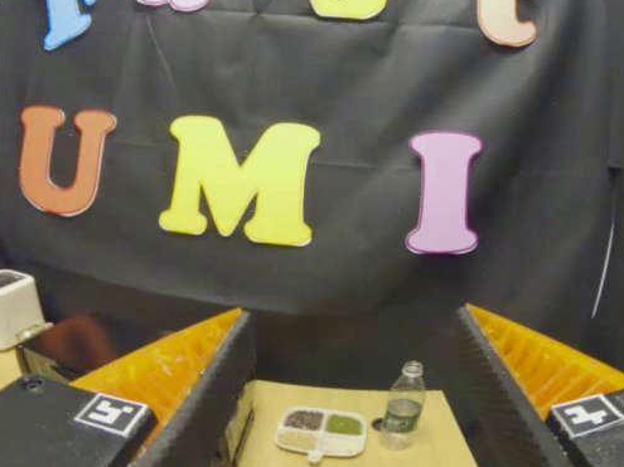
(1) depth of point 333,339
A) 515 millimetres
B) 939 millimetres
C) 1709 millimetres
D) 3113 millimetres
Solution: B)
(2) depth of point 330,312
A) 1607 millimetres
B) 927 millimetres
Solution: B)
(3) depth of point 228,118
A) 555 millimetres
B) 351 millimetres
C) 880 millimetres
D) 1393 millimetres
Solution: C)
(4) depth of point 242,139
A) 476 millimetres
B) 255 millimetres
C) 1662 millimetres
D) 889 millimetres
Solution: D)
(5) depth of point 494,156
A) 543 millimetres
B) 355 millimetres
C) 1268 millimetres
D) 829 millimetres
Solution: D)
(6) depth of point 61,314
A) 505 millimetres
B) 968 millimetres
Solution: B)
(7) Calculate the distance from point 61,314 to point 333,339.
A) 748 millimetres
B) 1442 millimetres
Solution: A)
(8) Find the distance between point 295,127 and the camera.
A) 880 millimetres
B) 462 millimetres
Solution: A)
